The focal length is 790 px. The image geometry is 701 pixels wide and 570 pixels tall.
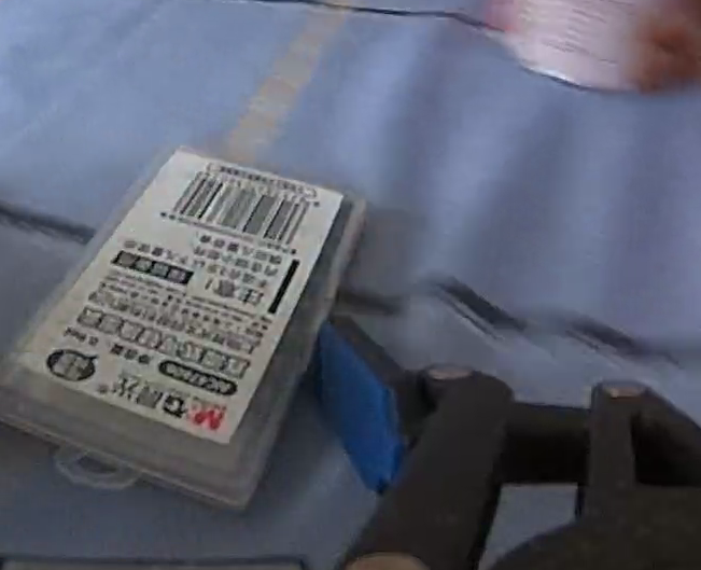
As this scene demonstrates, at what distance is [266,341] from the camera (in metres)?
0.14

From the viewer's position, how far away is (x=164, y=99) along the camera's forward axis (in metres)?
0.25

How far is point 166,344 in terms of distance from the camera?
13.6 cm

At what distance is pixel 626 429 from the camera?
88 millimetres

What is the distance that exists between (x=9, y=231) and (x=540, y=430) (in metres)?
0.15

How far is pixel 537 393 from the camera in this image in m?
0.16

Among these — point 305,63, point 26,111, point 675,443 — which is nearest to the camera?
point 675,443

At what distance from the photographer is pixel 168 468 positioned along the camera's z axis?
0.14m

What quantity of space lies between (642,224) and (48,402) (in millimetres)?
153

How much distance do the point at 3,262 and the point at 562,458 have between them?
146 millimetres

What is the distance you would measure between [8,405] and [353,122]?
0.14 meters

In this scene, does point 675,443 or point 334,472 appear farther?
point 334,472

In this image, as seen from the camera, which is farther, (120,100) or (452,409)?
(120,100)

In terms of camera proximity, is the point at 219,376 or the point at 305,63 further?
the point at 305,63

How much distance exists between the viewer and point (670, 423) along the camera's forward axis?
3.49 inches

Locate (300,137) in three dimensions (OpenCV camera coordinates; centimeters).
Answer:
(-1.4, -4.3, 23.2)

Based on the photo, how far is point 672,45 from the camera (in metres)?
0.25

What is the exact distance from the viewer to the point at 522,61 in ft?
0.88

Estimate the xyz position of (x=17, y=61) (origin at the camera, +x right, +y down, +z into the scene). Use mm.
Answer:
(-120, -80, 265)

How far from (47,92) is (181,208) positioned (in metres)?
0.13

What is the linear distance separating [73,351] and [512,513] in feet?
0.26

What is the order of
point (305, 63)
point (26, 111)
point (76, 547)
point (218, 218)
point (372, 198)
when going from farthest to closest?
1. point (305, 63)
2. point (26, 111)
3. point (372, 198)
4. point (218, 218)
5. point (76, 547)

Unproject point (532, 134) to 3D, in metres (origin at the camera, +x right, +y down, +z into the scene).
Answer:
(0.056, -0.043, 0.236)
